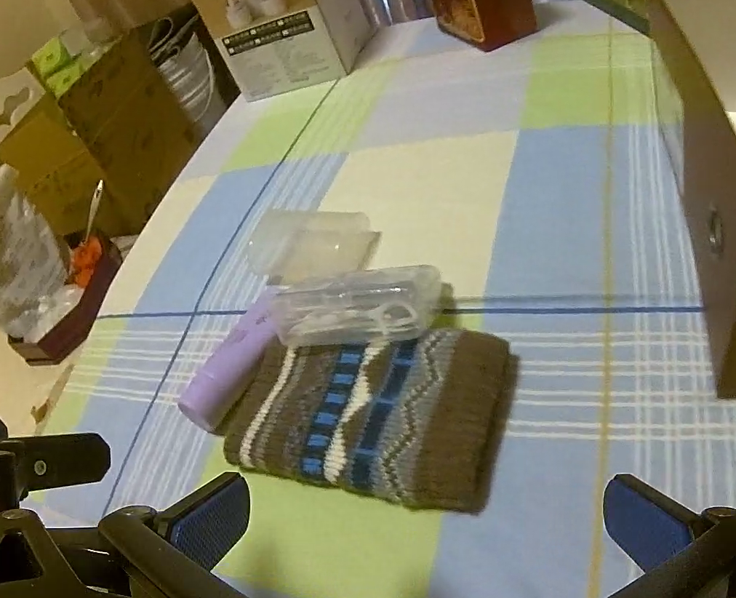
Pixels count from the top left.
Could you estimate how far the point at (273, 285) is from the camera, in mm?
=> Somewhere near 382 mm.
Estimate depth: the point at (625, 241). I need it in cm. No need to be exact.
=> I'd say 30 cm.
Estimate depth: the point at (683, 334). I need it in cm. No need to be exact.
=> The point at (683, 334) sits about 24 cm away.
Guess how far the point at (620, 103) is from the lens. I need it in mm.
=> It's 383 mm away.
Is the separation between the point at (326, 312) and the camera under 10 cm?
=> no
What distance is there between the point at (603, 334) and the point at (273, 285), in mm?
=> It's about 225 mm.
